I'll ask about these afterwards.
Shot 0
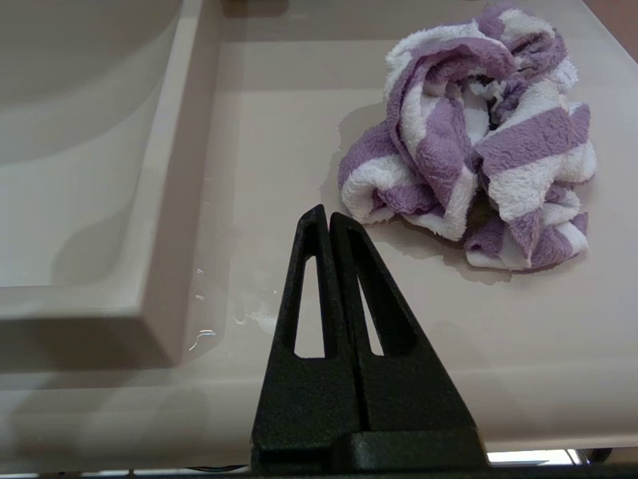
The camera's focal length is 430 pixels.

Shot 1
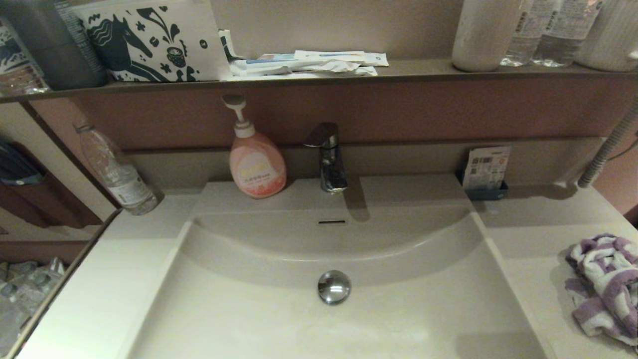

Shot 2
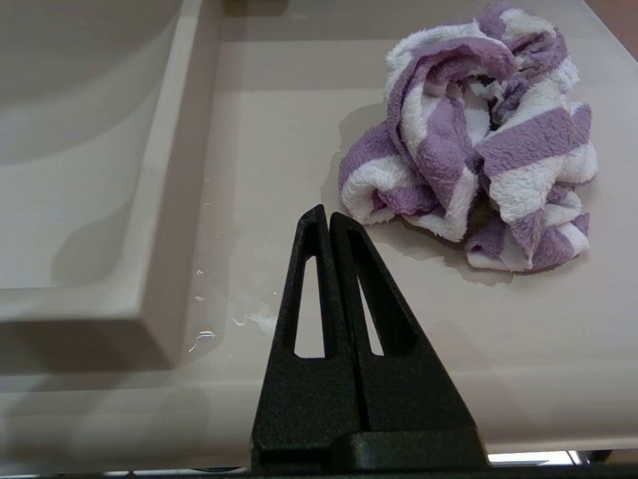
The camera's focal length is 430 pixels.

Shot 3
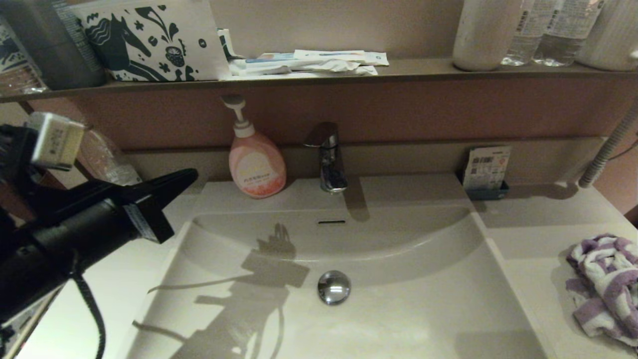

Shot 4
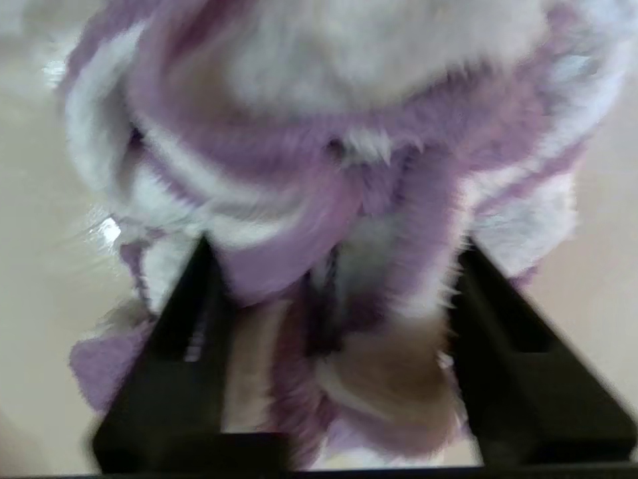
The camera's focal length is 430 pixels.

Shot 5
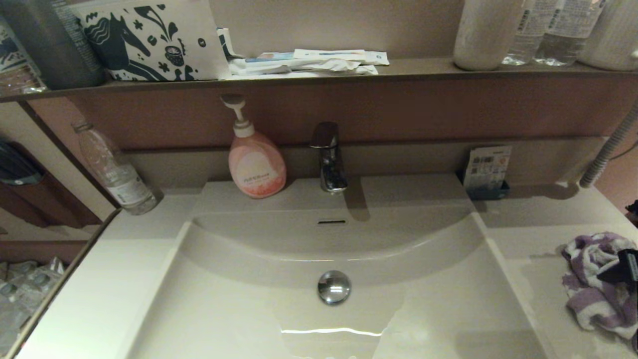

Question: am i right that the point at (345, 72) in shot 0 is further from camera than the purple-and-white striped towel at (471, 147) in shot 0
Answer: Yes

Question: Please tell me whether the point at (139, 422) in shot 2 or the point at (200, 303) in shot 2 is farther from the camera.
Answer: Between the point at (139, 422) in shot 2 and the point at (200, 303) in shot 2, the greater distance from the camera belongs to the point at (200, 303) in shot 2.

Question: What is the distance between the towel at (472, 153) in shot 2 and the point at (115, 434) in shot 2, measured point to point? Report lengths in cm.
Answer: The distance from the towel at (472, 153) in shot 2 to the point at (115, 434) in shot 2 is 23 cm.

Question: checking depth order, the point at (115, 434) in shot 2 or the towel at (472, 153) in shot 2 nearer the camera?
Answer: Comparing the point at (115, 434) in shot 2 with the towel at (472, 153) in shot 2, the nearer to the camera is the point at (115, 434) in shot 2.

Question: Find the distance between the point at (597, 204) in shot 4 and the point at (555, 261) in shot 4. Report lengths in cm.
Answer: The vector from the point at (597, 204) in shot 4 to the point at (555, 261) in shot 4 has a length of 2 cm.

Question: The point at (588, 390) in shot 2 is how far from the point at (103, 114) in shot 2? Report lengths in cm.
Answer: The segment joining the point at (103, 114) in shot 2 and the point at (588, 390) in shot 2 has a length of 40 cm.

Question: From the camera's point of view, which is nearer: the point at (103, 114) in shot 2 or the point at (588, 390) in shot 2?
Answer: Out of the point at (103, 114) in shot 2 and the point at (588, 390) in shot 2, closest to the camera is the point at (588, 390) in shot 2.

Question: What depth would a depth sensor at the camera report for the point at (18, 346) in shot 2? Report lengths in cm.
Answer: The depth of the point at (18, 346) in shot 2 is 19 cm.

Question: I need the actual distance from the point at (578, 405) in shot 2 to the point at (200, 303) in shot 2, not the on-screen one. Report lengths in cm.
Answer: The real-world distance between the point at (578, 405) in shot 2 and the point at (200, 303) in shot 2 is approximately 20 cm.

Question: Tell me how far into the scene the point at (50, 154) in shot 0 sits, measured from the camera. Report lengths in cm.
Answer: The point at (50, 154) in shot 0 appears at a camera distance of 36 cm.

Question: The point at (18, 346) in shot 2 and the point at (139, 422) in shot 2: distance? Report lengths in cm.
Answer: The distance separating the point at (18, 346) in shot 2 and the point at (139, 422) in shot 2 is roughly 7 cm.

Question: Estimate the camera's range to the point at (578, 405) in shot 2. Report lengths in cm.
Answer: The point at (578, 405) in shot 2 appears at a camera distance of 21 cm.

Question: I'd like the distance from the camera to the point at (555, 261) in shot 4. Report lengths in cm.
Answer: The point at (555, 261) in shot 4 sits 15 cm from the camera.

